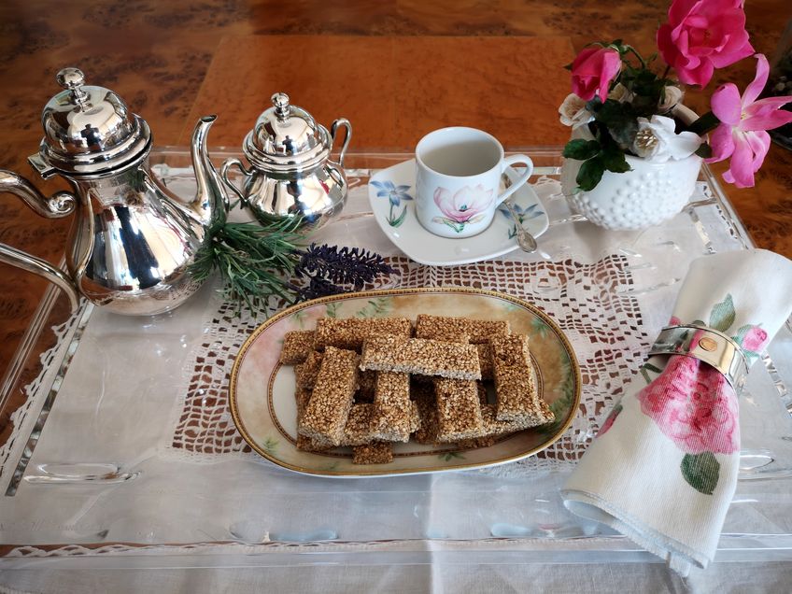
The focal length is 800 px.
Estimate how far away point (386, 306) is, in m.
0.590
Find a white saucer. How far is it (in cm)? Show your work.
Position in the image: (445, 248)
Edges: (373, 209), (546, 230)
Apparent size = sqrt((546 - 373)^2 + (230 - 209)^2) = 174 px
Actual size ≈ 14.2 cm
Depth = focal length * actual size / apparent size = 800 * 14.2 / 174 = 65.3 cm
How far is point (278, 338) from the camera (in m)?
0.566
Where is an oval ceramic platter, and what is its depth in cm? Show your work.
Position in the image: (279, 403)
Edges: (229, 395), (576, 367)
Apparent size = sqrt((576 - 229)^2 + (395 - 367)^2) = 348 px
Actual size ≈ 23.4 cm
Depth = focal length * actual size / apparent size = 800 * 23.4 / 348 = 53.8 cm
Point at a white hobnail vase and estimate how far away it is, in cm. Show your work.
Position in the image: (634, 188)
Edges: (567, 199), (698, 176)
Apparent size = sqrt((698 - 567)^2 + (199 - 176)^2) = 133 px
Actual size ≈ 10.0 cm
Depth = focal length * actual size / apparent size = 800 * 10.0 / 133 = 60.2 cm
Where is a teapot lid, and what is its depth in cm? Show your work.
Position in the image: (88, 129)
Edges: (41, 121), (150, 139)
Apparent size = sqrt((150 - 41)^2 + (139 - 121)^2) = 110 px
Actual size ≈ 7.1 cm
Depth = focal length * actual size / apparent size = 800 * 7.1 / 110 = 51.6 cm
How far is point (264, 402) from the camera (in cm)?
53.5
